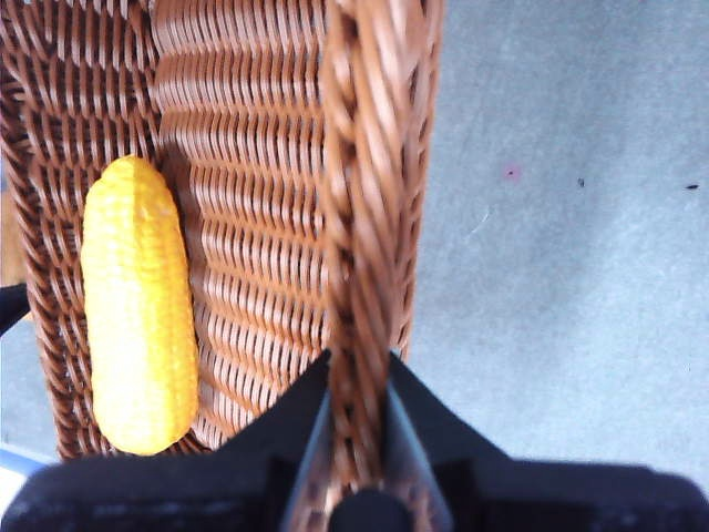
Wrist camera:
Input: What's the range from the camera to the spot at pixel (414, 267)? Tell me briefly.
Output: I'd say 141 millimeters.
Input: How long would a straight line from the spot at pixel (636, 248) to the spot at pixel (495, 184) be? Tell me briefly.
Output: Best guess: 83 millimeters.
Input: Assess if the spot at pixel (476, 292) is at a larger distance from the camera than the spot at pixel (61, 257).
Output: yes
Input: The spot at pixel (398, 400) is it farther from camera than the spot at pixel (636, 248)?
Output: no
